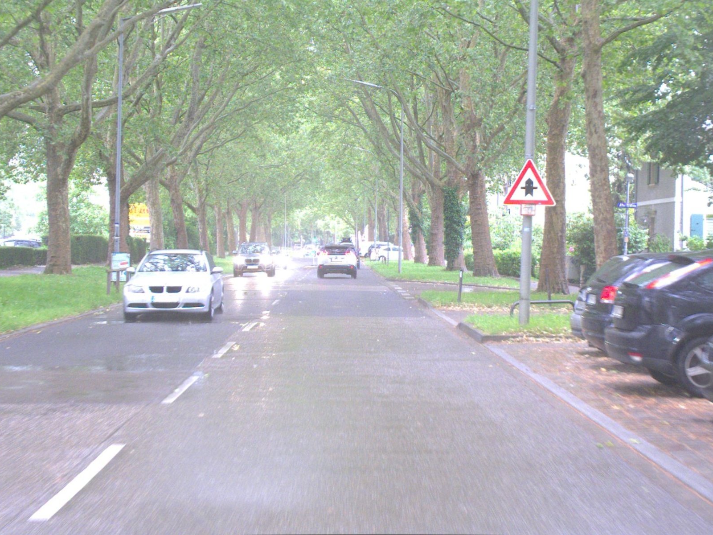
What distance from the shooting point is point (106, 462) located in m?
10.5

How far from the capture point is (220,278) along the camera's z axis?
30.9 metres

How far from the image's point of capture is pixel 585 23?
138 ft

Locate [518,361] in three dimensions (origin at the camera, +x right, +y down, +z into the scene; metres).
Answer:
(2.10, 1.20, 19.77)

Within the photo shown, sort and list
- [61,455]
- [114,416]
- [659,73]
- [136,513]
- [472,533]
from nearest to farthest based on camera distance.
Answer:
[472,533]
[136,513]
[61,455]
[114,416]
[659,73]

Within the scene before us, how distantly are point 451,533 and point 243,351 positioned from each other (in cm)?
1289

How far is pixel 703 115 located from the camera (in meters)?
39.4

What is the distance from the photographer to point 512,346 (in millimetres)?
22257

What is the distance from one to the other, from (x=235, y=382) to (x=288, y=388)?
73cm

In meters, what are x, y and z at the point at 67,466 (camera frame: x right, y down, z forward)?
(-1.99, 1.36, 10.52)

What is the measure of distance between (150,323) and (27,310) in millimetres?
2947

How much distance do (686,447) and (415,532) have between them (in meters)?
3.68

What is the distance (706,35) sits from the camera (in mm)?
40763

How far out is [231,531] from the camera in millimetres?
8007

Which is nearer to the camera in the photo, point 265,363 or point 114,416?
point 114,416

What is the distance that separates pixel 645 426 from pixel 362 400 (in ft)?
11.0

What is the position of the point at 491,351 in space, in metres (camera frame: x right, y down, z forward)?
(1.91, 1.17, 21.59)

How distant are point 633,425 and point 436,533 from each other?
16.3 feet

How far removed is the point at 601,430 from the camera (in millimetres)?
12679

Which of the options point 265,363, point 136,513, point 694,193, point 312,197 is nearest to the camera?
point 136,513

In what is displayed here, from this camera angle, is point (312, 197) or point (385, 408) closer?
point (385, 408)

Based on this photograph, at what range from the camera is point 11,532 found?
808 cm

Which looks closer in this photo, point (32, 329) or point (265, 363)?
point (265, 363)
